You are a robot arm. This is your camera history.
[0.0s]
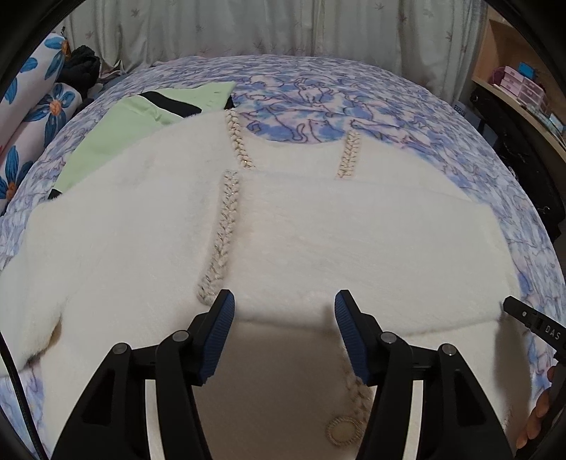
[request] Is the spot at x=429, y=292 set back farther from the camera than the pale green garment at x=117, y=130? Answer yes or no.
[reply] no
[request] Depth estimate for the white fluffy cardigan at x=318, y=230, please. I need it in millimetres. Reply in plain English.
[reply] Estimated at 188 millimeters.
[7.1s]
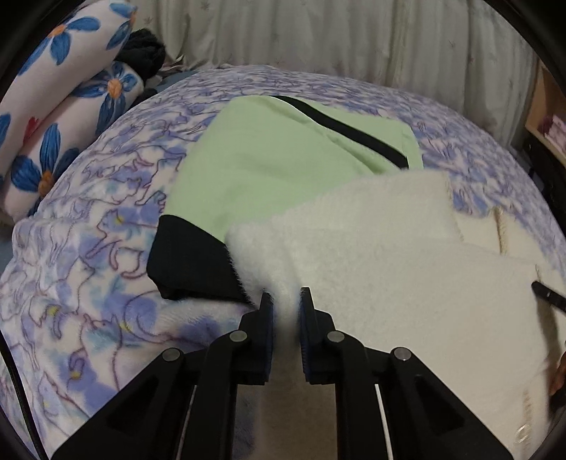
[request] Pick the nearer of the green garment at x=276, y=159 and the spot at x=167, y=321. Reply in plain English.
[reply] The spot at x=167, y=321.
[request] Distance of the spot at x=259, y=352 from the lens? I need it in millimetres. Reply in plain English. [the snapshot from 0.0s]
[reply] The camera is 129 millimeters from the spot at x=259, y=352.
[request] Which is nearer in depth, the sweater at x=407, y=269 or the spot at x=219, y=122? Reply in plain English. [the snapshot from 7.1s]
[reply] The nearer one is the sweater at x=407, y=269.
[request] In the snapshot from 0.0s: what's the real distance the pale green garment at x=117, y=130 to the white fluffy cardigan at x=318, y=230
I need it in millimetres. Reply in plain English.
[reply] Estimated: 338 millimeters.
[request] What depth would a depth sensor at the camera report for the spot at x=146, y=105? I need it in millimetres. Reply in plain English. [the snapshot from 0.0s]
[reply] The camera is 279 millimeters from the spot at x=146, y=105.
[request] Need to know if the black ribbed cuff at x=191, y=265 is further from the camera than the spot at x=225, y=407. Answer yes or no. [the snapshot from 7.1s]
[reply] yes
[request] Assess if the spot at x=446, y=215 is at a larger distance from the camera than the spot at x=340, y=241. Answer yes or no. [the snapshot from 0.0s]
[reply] yes
